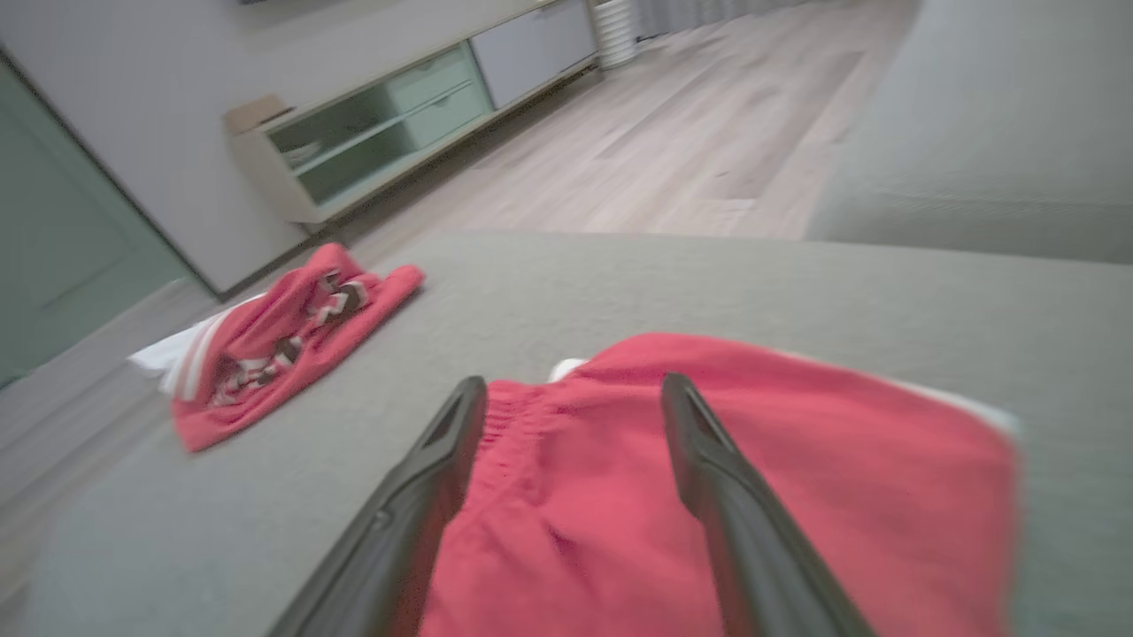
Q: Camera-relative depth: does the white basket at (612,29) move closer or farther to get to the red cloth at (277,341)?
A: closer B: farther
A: A
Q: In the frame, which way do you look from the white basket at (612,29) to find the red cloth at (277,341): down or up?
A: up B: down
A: B
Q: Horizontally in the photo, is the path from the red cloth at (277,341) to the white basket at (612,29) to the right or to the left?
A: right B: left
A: A
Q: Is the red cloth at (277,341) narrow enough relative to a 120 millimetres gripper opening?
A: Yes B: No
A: A
